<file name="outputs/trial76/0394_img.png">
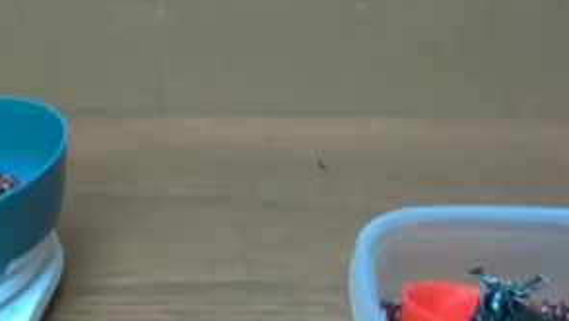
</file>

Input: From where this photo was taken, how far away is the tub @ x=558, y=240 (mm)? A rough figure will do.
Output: 358 millimetres.
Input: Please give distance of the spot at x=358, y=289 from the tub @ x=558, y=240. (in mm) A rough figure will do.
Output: 120 millimetres.
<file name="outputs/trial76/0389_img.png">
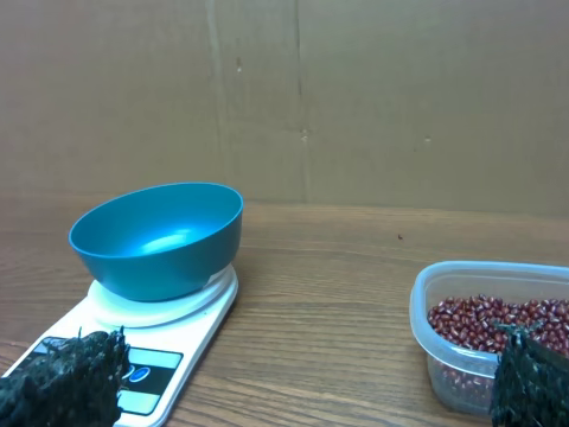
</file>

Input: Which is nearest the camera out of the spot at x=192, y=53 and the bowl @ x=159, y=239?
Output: The bowl @ x=159, y=239.
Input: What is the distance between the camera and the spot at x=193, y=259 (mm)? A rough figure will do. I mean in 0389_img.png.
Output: 347 millimetres.
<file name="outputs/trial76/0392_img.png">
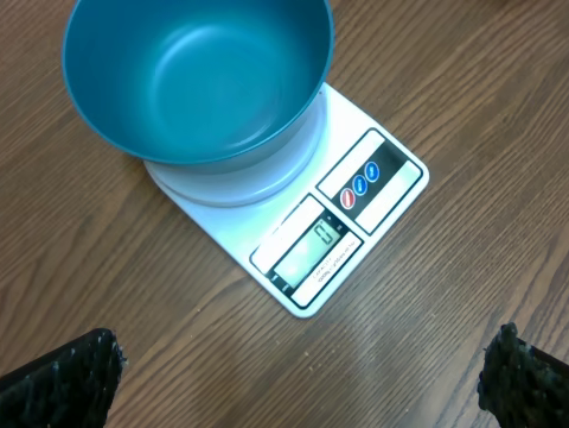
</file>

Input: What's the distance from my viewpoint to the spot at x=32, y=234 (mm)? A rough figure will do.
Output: 323 millimetres.
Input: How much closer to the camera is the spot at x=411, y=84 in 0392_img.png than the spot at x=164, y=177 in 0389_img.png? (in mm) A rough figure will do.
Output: 393 millimetres.
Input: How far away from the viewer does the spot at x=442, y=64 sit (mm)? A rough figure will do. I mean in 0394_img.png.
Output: 610 millimetres.
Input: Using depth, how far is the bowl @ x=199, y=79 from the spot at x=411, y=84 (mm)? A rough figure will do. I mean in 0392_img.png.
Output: 178 millimetres.
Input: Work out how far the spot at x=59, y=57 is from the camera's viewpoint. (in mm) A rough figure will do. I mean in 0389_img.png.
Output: 689 millimetres.
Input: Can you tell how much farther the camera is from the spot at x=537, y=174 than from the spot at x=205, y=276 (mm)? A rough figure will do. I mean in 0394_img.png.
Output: 117 millimetres.
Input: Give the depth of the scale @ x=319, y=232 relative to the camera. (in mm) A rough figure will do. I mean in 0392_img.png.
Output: 283 millimetres.
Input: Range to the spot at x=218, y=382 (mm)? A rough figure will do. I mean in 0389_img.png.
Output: 327 millimetres.
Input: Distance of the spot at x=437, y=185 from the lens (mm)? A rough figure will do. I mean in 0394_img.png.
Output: 522 millimetres.
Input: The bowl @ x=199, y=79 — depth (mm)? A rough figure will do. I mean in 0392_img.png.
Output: 297 millimetres.
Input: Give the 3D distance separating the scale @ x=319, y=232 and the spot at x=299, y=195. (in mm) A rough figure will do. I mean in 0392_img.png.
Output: 31 millimetres.
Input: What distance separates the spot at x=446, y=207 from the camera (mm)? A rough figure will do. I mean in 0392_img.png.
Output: 298 millimetres.
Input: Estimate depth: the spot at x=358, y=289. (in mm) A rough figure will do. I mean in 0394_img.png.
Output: 302 millimetres.
